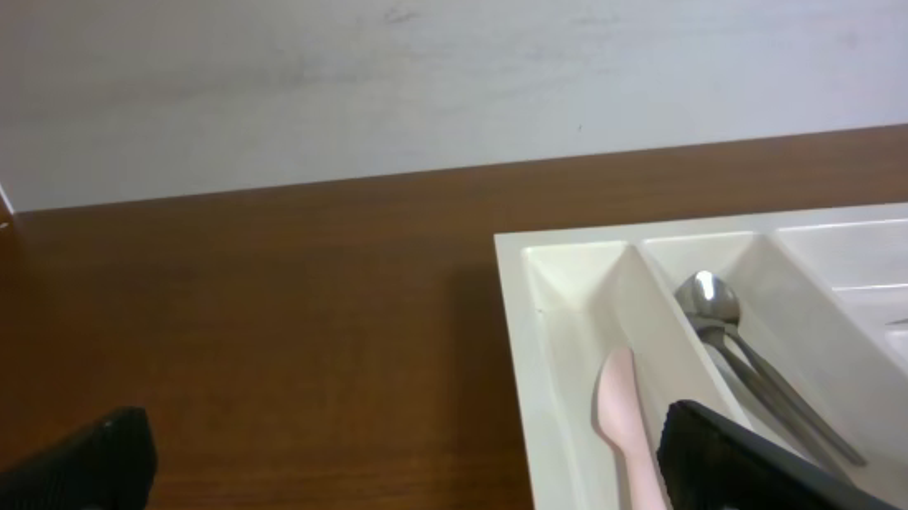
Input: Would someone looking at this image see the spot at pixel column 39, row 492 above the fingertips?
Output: no
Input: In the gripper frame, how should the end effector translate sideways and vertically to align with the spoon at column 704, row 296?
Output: right: 8 inches / down: 5 inches
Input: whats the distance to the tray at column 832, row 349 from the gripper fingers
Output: 11 inches
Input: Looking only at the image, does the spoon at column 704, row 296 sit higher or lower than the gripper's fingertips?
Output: higher
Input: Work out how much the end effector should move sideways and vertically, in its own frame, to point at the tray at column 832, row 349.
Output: right: 9 inches / down: 4 inches
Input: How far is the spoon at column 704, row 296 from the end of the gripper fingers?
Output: 13 inches
